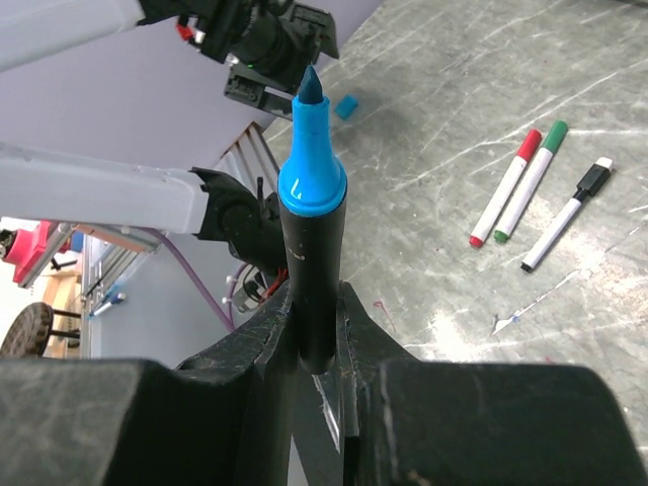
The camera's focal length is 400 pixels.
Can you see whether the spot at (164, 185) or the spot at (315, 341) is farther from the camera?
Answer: The spot at (164, 185).
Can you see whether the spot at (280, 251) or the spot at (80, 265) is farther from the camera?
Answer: The spot at (80, 265).
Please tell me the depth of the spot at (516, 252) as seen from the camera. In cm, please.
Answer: 35.0 cm.
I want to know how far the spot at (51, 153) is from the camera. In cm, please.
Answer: 34.4 cm.
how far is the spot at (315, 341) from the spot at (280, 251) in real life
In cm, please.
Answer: 37.8 cm.
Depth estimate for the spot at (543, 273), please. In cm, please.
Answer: 33.0 cm.
